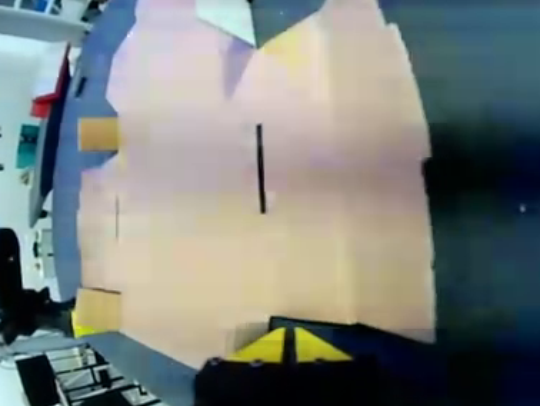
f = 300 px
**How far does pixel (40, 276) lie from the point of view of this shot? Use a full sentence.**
From the viewpoint of this photo, pixel (40, 276) is 2191 mm away.

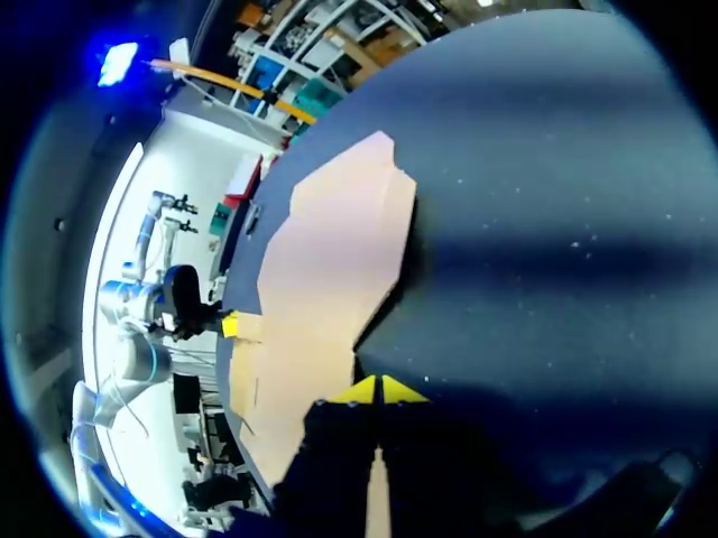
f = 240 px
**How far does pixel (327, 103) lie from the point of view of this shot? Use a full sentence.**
From the viewpoint of this photo, pixel (327, 103) is 1935 mm away.

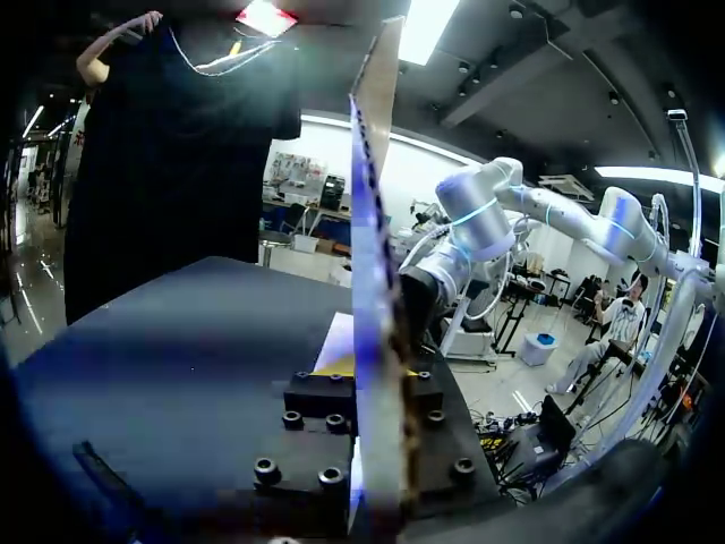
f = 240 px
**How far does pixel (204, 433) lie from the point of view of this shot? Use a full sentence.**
From the viewpoint of this photo, pixel (204, 433) is 165 mm away.

